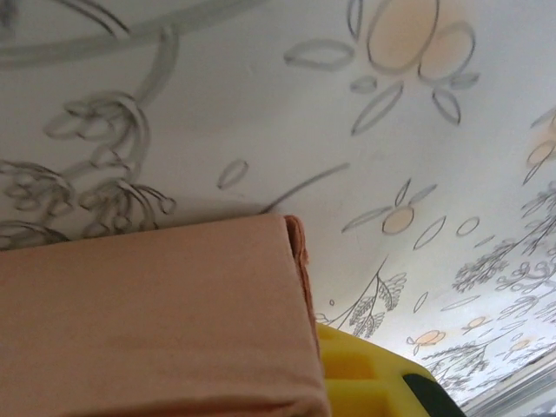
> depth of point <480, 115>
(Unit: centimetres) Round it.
7 cm
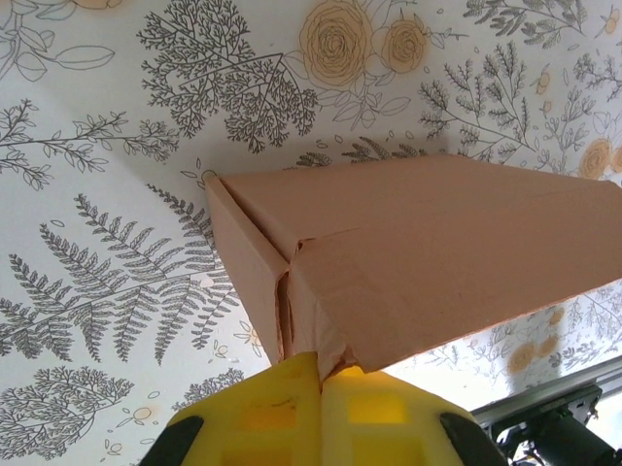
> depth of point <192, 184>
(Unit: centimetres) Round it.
18 cm
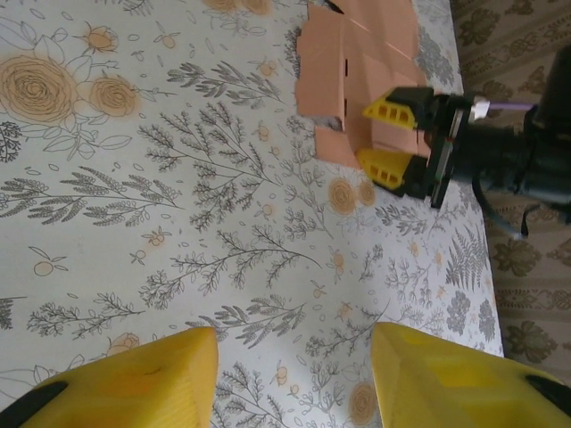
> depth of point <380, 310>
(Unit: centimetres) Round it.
37 cm
